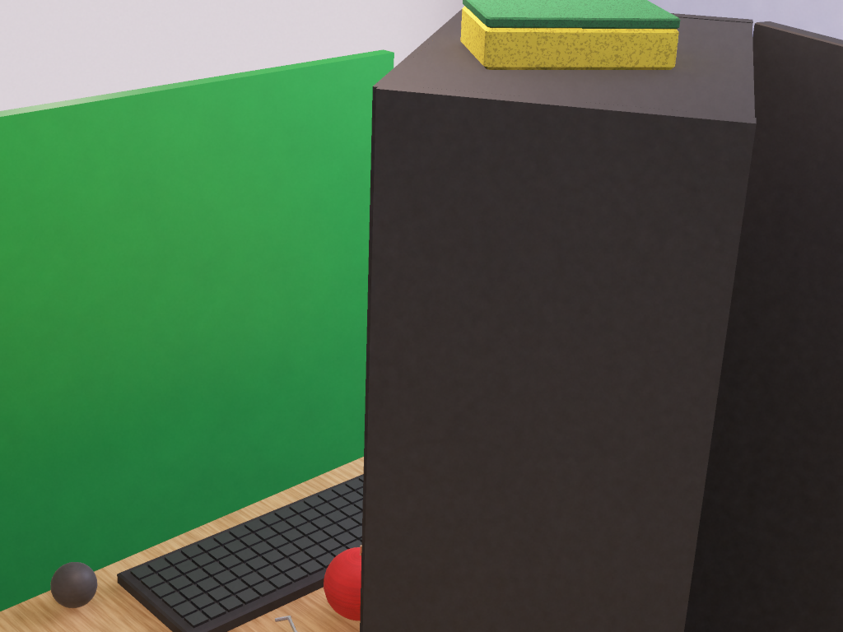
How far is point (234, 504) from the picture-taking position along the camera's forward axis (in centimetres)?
168.1

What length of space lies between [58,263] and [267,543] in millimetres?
370

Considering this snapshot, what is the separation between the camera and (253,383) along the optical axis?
5.377 feet

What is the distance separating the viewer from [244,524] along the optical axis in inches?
53.46

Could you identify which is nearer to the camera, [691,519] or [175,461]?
[691,519]

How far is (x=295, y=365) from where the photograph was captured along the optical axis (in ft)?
5.516

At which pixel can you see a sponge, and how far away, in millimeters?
(570, 34), 742 millimeters

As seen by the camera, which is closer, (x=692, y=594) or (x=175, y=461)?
(x=692, y=594)

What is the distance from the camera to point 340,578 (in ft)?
3.973

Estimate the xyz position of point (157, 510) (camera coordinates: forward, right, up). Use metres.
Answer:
(1.593, -0.320, -0.236)

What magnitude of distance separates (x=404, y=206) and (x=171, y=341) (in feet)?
2.842

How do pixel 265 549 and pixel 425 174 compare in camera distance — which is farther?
pixel 265 549

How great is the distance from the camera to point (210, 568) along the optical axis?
1.279 m

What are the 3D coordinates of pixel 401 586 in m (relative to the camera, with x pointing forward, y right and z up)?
(0.809, -0.012, -0.166)

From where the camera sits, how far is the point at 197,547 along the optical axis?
131.1 cm

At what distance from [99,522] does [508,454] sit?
2.961 feet

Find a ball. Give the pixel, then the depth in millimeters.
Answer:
(73, 585), 1217 millimeters

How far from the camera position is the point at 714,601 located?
1060mm

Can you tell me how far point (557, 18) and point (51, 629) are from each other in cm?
77.7
